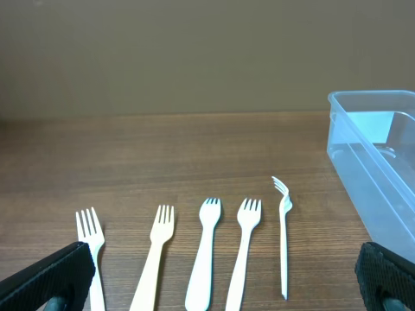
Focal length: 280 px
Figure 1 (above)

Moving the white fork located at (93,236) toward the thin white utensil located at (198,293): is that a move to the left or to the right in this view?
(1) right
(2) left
1
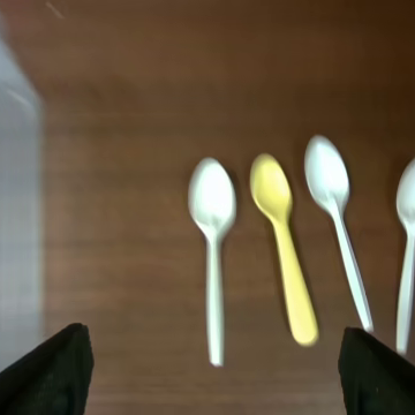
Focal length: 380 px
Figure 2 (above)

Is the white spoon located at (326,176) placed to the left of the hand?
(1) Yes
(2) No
2
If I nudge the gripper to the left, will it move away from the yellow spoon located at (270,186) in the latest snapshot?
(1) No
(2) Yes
2
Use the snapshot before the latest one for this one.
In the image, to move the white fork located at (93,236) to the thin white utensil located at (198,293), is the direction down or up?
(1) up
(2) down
2
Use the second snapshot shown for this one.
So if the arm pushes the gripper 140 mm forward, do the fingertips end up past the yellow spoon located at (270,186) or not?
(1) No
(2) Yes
1
